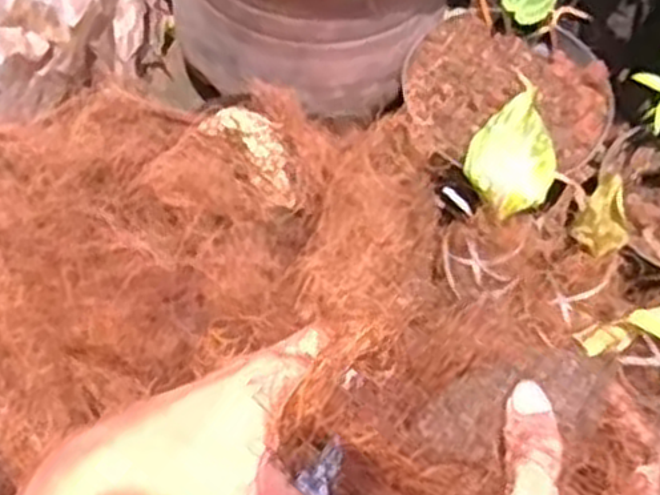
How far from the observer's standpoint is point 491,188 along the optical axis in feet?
2.42

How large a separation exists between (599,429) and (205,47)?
19.97 inches

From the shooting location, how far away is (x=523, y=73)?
78.3 centimetres

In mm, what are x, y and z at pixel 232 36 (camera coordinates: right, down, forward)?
(-81, -174, 805)

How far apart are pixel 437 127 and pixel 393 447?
17.45 inches

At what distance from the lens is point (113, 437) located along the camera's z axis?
412 millimetres

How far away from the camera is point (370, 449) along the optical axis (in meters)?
0.39

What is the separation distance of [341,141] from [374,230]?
0.08 m

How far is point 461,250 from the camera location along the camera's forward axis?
0.81 metres

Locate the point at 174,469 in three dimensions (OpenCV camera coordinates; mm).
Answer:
(-63, 88, 405)

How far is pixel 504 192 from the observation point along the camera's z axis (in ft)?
2.40

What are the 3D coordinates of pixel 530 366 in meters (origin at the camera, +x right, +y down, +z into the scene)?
(0.086, 0.051, 0.440)

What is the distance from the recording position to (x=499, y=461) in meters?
0.41

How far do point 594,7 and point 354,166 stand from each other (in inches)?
10.69

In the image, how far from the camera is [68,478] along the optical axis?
401mm

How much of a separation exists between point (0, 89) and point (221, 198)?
0.30 meters

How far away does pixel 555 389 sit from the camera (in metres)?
0.43

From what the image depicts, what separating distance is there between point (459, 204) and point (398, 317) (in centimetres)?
37.3
